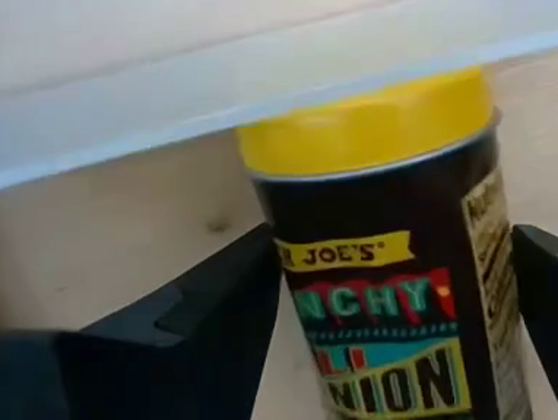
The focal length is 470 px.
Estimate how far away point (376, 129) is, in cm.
7.4
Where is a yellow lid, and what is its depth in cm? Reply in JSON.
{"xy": [387, 126], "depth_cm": 7.4}
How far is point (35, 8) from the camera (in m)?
0.106
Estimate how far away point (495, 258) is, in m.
0.085
